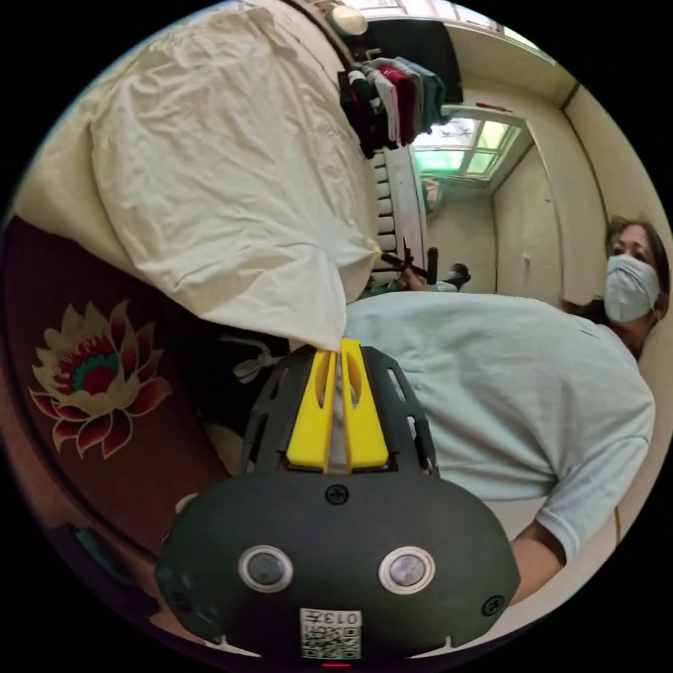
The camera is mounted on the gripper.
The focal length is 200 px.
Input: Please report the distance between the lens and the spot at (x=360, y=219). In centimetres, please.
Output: 50.8
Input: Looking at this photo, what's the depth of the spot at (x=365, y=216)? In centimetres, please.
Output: 55.6
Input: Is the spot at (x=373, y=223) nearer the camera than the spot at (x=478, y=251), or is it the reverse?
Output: spot at (x=373, y=223)
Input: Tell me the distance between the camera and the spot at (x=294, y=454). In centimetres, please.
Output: 6.1
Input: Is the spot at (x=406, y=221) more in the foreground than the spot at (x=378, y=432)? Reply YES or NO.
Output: NO
